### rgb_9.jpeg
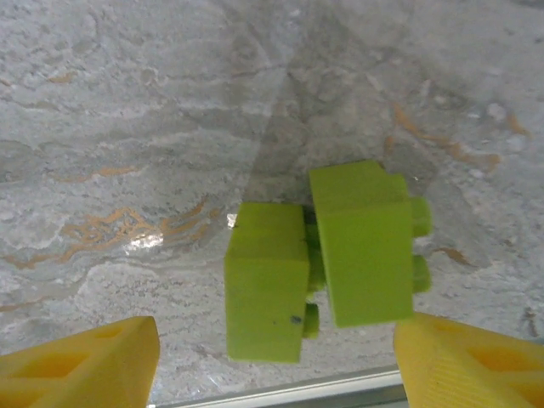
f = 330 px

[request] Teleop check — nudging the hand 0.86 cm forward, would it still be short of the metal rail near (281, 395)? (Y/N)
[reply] Y
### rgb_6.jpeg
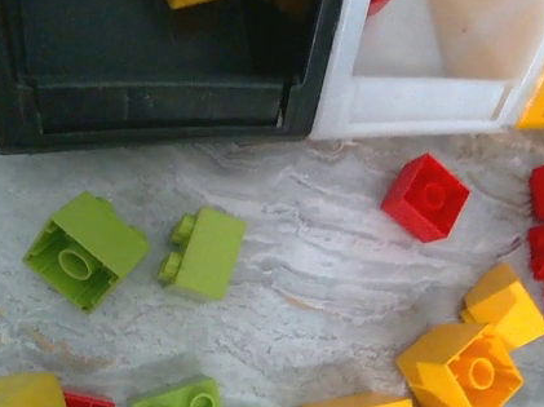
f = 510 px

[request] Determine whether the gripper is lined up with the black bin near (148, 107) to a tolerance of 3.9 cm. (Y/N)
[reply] N
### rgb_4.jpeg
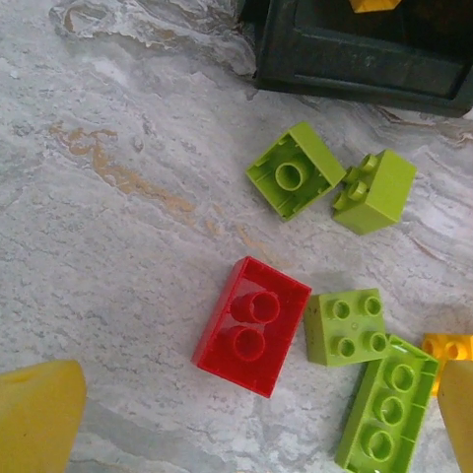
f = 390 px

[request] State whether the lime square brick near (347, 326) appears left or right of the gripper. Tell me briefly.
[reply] I'm going with right.
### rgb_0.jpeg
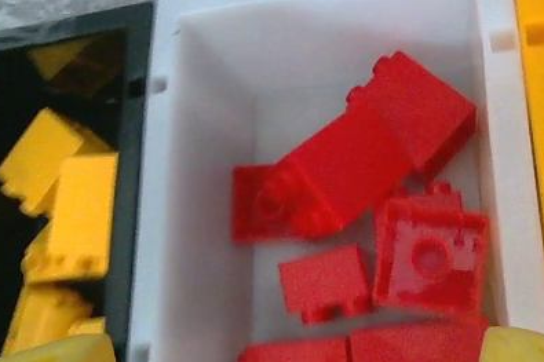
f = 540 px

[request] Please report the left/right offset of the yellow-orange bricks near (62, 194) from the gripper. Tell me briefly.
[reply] It comes to 8.7 cm to the left.
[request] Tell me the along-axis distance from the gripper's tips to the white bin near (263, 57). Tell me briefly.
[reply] 14.4 cm ahead.
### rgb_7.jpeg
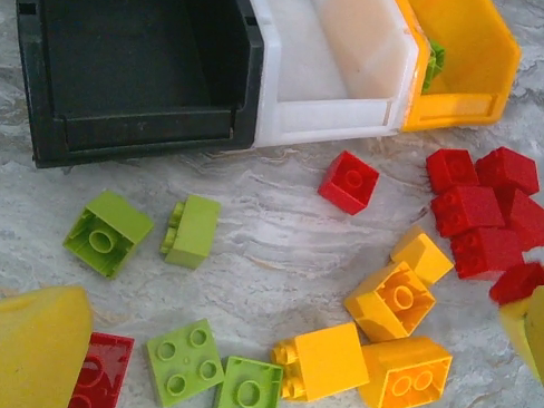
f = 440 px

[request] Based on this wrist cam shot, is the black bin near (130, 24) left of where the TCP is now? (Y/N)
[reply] Y
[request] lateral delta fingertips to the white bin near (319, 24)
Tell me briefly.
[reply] Maybe 1.1 cm to the right.
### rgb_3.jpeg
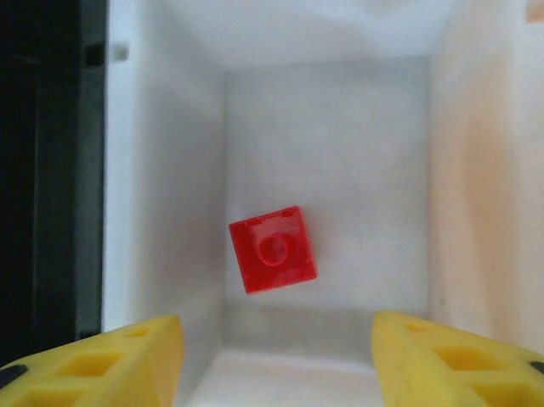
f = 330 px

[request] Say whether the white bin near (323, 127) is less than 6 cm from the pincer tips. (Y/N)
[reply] N
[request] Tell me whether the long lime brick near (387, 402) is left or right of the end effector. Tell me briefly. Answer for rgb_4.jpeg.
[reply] From what I can see, right.
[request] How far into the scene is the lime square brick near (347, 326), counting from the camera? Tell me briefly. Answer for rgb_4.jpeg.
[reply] Estimated at 17.2 cm.
